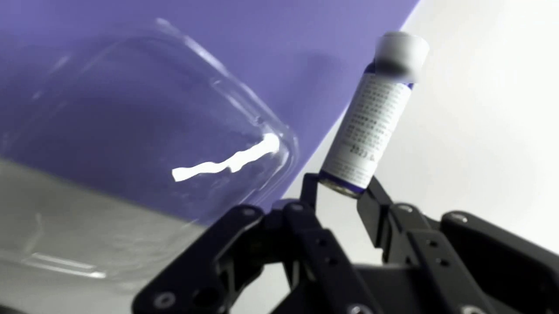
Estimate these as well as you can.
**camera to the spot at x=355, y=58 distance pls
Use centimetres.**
about 19.5 centimetres

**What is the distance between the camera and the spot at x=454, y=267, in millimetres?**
about 87 millimetres

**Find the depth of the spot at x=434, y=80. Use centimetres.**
about 21.1 centimetres

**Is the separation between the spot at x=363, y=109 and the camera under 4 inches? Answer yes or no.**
no

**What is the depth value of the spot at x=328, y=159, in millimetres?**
about 161 millimetres

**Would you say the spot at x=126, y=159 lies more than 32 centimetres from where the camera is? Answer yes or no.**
no

